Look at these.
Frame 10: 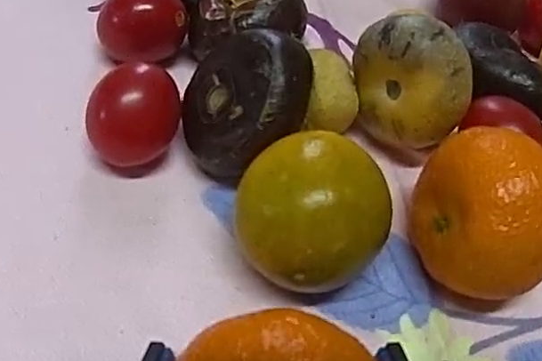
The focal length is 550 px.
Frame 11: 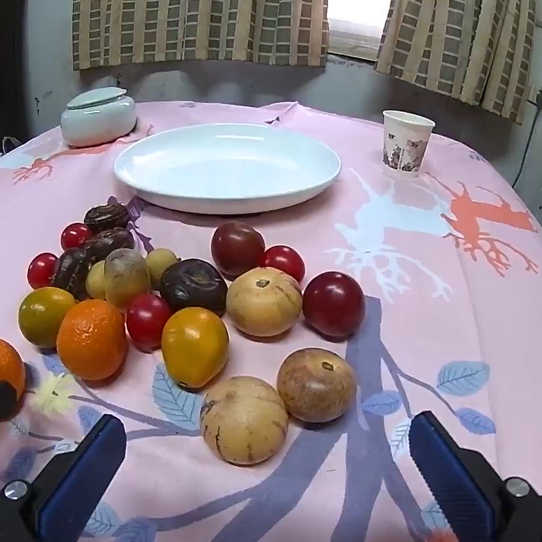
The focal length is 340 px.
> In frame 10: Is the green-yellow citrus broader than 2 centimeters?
yes
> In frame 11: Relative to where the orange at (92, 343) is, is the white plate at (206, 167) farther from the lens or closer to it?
farther
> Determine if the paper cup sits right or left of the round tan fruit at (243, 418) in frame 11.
right
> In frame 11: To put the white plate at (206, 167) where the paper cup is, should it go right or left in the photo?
right
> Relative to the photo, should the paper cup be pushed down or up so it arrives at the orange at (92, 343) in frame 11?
down
